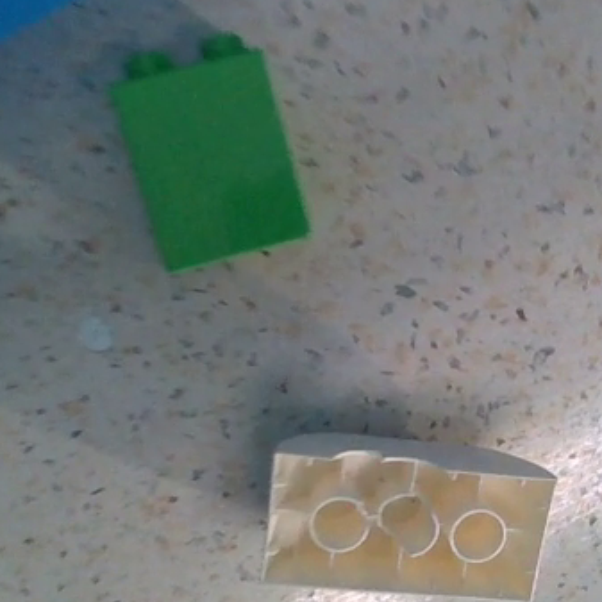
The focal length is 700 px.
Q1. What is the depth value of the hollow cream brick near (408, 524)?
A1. roughly 15.7 centimetres

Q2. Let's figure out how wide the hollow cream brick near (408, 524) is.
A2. roughly 3.5 centimetres

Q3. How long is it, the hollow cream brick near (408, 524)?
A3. roughly 6.3 centimetres

